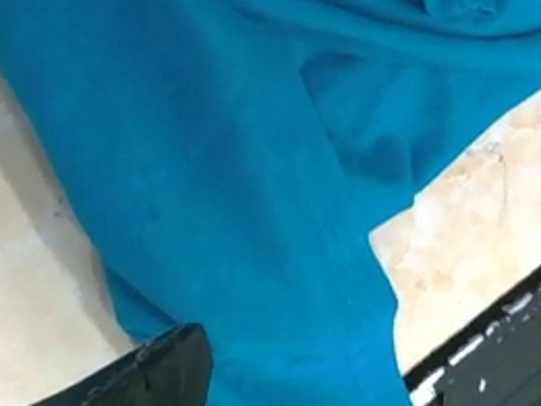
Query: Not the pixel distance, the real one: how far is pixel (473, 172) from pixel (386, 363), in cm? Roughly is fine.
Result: Around 8 centimeters
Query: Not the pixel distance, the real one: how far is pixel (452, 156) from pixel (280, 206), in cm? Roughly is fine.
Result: Around 9 centimeters
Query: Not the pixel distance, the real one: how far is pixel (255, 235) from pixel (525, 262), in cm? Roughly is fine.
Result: Around 16 centimeters
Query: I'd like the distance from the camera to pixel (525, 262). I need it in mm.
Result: Around 340 millimeters
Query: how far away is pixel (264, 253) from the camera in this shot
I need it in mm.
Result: Around 234 millimeters
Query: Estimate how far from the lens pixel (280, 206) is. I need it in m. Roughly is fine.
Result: Around 0.23 meters
